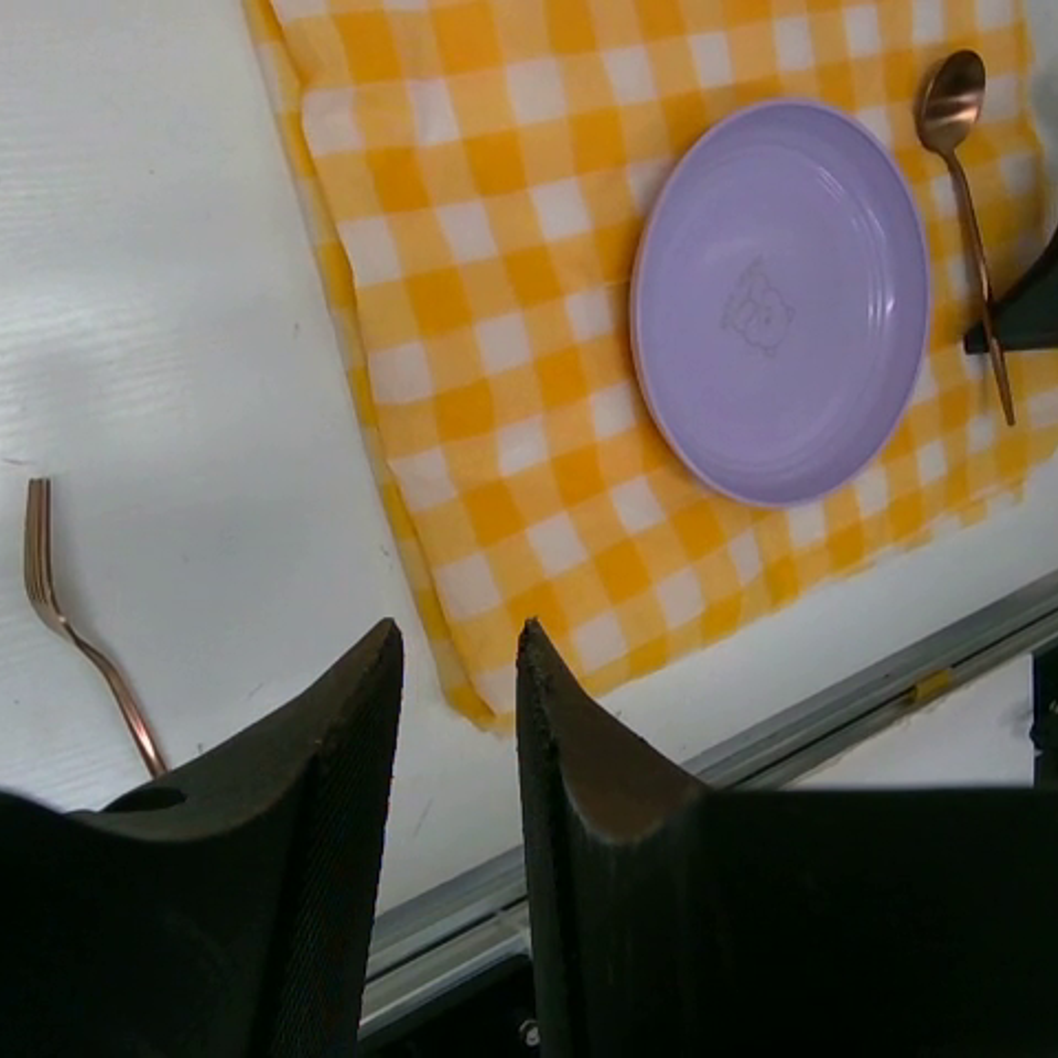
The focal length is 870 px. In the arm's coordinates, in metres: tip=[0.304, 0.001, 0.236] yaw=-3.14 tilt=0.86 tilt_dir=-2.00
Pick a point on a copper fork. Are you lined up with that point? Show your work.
Copper fork: pixel (40, 594)
Going straight down, the gripper lands at: (233, 517)
Offset right in the image ≈ -0.073 m
Offset up in the image ≈ -0.026 m
Image right, in the arm's axes = (cos(yaw), sin(yaw)) = (cos(-3.14), sin(-3.14)) = (-1.000, -0.002)
Image up, in the arm's axes = (-sin(yaw), cos(yaw)) = (0.002, -1.000)
Move = offset right × image right + offset up × image up = -0.073 × (-1.000, -0.002) + (-0.026) × (0.002, -1.000) = (0.073, 0.026) m
New position = tip + move = (0.304, 0.001) + (0.073, 0.026) = (0.377, 0.027) m
Length of the move = √(0.073² + 0.026²) = 0.077 m
Lined up (within 0.02 m)? 0.077 ≥ 0.02, so no
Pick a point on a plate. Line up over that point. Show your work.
Plate: pixel (781, 285)
Going straight down, the gripper lands at: (233, 517)
Offset right in the image ≈ 0.282 m
Offset up in the image ≈ 0.113 m
Image right, in the arm's axes = (cos(yaw), sin(yaw)) = (cos(-3.14), sin(-3.14)) = (-1.000, -0.002)
Image up, in the arm's axes = (-sin(yaw), cos(yaw)) = (0.002, -1.000)
Move = offset right × image right + offset up × image up = 0.282 × (-1.000, -0.002) + 0.113 × (0.002, -1.000) = (-0.282, -0.114) m
New position = tip + move = (0.304, 0.001) + (-0.282, -0.114) = (0.022, -0.113) m
Length of the move = √((-0.282)² + (-0.114)²) = 0.304 m
Lined up already (within 0.02 m)? 0.304 ≥ 0.02, so no
